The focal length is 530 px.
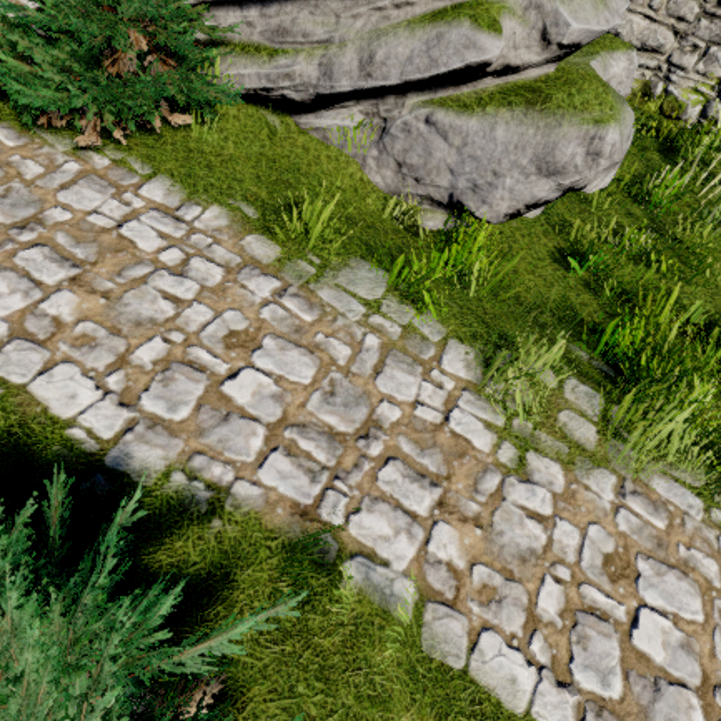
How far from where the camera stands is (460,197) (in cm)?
517

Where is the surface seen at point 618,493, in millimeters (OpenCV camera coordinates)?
(1770, 891, 3724)

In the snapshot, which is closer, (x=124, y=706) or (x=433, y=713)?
(x=124, y=706)

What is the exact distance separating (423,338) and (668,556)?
214cm

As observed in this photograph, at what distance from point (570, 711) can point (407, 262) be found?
3.34 meters

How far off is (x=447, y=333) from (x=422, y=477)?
49.9 inches

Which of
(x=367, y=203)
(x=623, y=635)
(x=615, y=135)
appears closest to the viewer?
(x=623, y=635)

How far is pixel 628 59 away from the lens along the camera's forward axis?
5656 mm

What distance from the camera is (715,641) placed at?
10.7 feet

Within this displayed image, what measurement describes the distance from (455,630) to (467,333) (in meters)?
2.13

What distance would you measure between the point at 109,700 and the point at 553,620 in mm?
2294

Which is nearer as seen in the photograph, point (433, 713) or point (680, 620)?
point (433, 713)

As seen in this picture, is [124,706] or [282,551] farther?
[282,551]

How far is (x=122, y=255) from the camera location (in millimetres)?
3774

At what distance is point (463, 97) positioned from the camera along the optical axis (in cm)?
482

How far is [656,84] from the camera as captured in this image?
9.14 metres

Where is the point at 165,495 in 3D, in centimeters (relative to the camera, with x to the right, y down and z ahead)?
(-102, 69, 290)

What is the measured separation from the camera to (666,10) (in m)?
8.50

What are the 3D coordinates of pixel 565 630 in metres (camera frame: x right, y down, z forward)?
(1.13, 1.46, 3.07)

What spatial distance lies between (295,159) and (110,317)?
259 cm

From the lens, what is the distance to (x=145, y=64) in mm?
4344

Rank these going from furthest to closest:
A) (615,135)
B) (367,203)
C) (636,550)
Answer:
1. (367,203)
2. (615,135)
3. (636,550)

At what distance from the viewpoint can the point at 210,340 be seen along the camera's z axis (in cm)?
355
